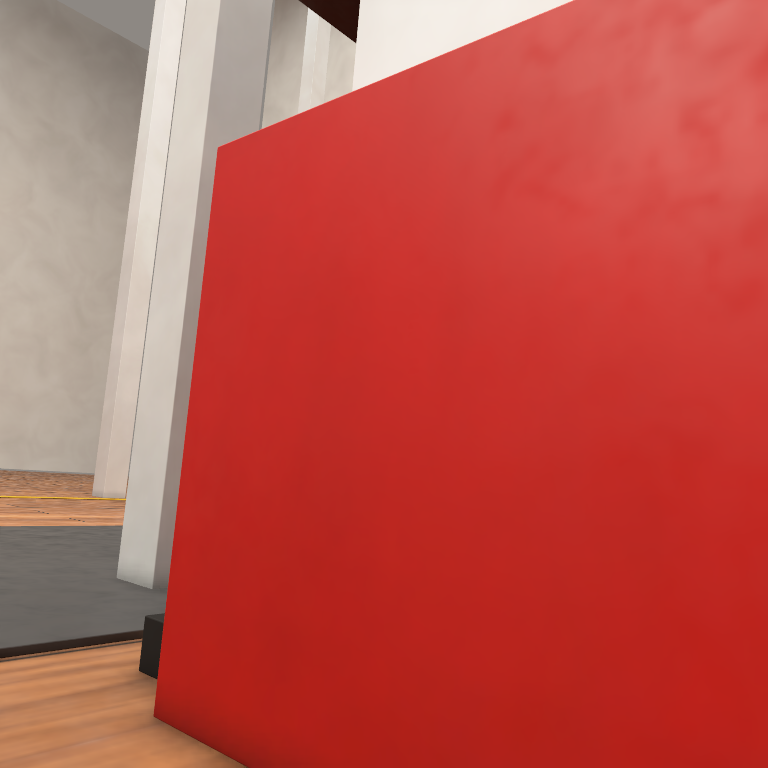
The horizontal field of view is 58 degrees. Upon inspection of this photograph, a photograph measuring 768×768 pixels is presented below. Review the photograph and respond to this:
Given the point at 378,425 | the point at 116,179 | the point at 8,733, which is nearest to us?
the point at 378,425

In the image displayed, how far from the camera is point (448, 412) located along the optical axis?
0.47m

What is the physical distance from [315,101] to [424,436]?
4.66 metres

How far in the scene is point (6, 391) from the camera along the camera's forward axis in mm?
6433

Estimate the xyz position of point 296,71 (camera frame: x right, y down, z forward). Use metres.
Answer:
(-0.753, -2.690, 5.988)

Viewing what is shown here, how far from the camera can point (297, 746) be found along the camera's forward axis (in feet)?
1.68

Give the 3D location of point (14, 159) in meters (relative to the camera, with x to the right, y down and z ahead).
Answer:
(-3.471, -2.109, 6.536)

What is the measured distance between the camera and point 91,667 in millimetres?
765

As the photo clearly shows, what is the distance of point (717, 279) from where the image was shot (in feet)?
1.20

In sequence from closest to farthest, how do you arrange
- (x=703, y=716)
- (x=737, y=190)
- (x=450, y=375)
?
1. (x=703, y=716)
2. (x=737, y=190)
3. (x=450, y=375)

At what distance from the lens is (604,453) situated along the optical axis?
1.288 ft

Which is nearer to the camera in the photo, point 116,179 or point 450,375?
point 450,375

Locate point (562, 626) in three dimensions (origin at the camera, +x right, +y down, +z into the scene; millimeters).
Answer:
(101, 137, 394)

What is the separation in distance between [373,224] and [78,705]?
1.699 feet

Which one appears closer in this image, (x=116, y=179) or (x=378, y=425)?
(x=378, y=425)

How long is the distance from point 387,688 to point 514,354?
0.783 ft

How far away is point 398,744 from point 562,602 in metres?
0.16

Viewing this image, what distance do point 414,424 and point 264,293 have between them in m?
0.21

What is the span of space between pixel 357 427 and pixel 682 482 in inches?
9.30

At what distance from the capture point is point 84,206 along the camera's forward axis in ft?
23.08

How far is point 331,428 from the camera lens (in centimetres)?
53.8

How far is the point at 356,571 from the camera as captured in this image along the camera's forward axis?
1.640 feet

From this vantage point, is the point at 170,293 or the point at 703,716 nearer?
the point at 703,716
